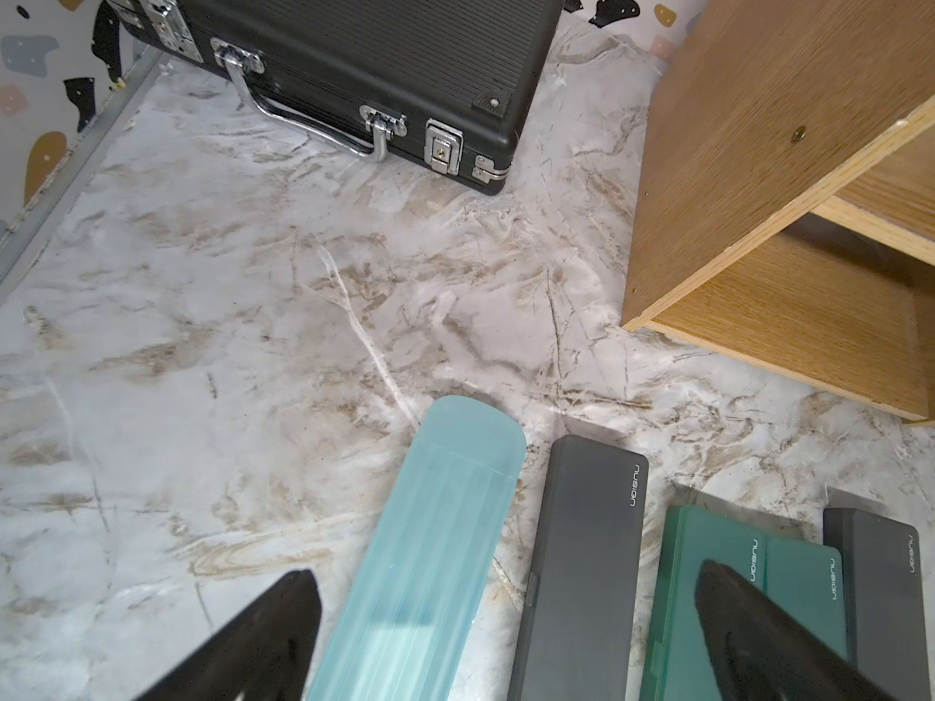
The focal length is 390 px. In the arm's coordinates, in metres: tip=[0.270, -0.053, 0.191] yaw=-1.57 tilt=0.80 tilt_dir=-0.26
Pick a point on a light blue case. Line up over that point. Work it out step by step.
Light blue case: at (400, 636)
Where the gripper would land: (441, 530)
Error right in the picture ≈ -0.020 m
Error up in the picture ≈ -0.057 m
Picture right, in the arm's axes = (cos(yaw), sin(yaw)) = (cos(-1.57), sin(-1.57)) = (0.001, -1.000)
Picture up, in the arm's axes = (-sin(yaw), cos(yaw)) = (1.000, 0.001)
Move = error right × picture right + error up × picture up = -0.020 × (0.001, -1.000) + (-0.057) × (1.000, 0.001) = (-0.057, 0.020) m
New position = tip + move = (0.270, -0.053) + (-0.057, 0.020) = (0.213, -0.033) m
Distance to move = √((-0.057)² + 0.020²) = 0.060 m
Lined up before moving (within 0.02 m)? 0.060 ≥ 0.02, so no
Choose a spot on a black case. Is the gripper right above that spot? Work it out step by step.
Black case: at (446, 62)
Where the gripper would land: (441, 530)
Error right in the picture ≈ -0.015 m
Error up in the picture ≈ 0.299 m
Picture right, in the arm's axes = (cos(yaw), sin(yaw)) = (cos(-1.57), sin(-1.57)) = (0.001, -1.000)
Picture up, in the arm's axes = (-sin(yaw), cos(yaw)) = (1.000, 0.001)
Move = error right × picture right + error up × picture up = -0.015 × (0.001, -1.000) + 0.299 × (1.000, 0.001) = (0.299, 0.015) m
New position = tip + move = (0.270, -0.053) + (0.299, 0.015) = (0.569, -0.038) m
Distance to move = √(0.299² + 0.015²) = 0.299 m
Lined up (within 0.02 m)? 0.299 ≥ 0.02, so no
